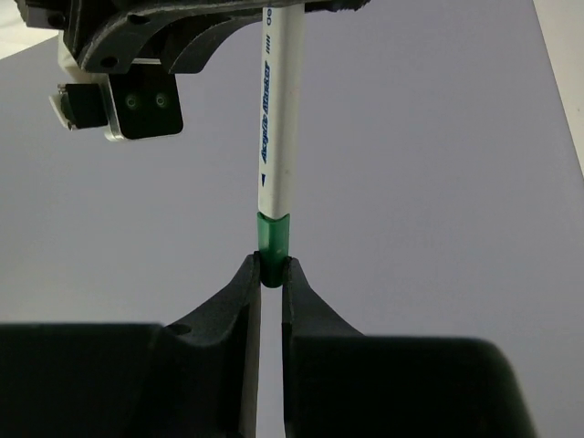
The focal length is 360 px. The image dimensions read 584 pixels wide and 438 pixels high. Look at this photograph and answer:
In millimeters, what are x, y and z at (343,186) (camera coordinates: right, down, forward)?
(94, -62, 640)

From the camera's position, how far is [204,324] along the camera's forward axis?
3.07 inches

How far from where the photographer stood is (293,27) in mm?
106

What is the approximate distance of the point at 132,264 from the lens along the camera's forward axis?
25.60 inches

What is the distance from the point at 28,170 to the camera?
27.94 inches

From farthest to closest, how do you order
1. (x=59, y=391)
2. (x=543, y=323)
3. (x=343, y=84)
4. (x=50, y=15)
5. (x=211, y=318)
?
(x=343, y=84) → (x=543, y=323) → (x=50, y=15) → (x=211, y=318) → (x=59, y=391)

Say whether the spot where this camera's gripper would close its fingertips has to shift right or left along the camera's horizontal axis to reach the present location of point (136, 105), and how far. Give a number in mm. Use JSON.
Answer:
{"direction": "left", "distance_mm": 81}

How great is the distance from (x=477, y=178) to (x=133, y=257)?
0.613m

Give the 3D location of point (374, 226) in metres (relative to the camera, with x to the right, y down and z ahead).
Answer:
(0.146, 0.009, 0.622)

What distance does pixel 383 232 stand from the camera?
2.029 ft

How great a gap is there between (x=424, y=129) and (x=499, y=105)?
0.394 feet

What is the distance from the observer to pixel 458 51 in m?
0.597

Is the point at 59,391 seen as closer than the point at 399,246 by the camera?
Yes

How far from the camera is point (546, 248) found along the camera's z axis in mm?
552

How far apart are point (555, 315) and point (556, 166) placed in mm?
231

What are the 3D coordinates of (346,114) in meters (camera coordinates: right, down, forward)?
(0.100, -0.193, 0.644)

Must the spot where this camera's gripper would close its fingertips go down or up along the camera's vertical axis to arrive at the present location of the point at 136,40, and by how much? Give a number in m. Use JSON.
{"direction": "up", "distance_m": 0.089}

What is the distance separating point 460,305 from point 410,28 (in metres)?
0.482

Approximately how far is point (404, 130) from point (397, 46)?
0.498ft

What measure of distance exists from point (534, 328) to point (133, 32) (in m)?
0.655

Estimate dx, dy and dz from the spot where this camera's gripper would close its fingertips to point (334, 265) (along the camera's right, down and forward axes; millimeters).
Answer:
(84, 60, 488)

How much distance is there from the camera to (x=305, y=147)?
2.167ft

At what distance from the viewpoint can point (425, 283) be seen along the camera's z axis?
59.8 centimetres

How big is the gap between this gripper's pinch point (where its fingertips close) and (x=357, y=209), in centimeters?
49.9

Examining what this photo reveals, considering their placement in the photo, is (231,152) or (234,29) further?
(231,152)

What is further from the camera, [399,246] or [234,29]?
[399,246]

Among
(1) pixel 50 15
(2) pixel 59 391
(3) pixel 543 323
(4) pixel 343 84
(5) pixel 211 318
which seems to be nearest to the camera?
(2) pixel 59 391
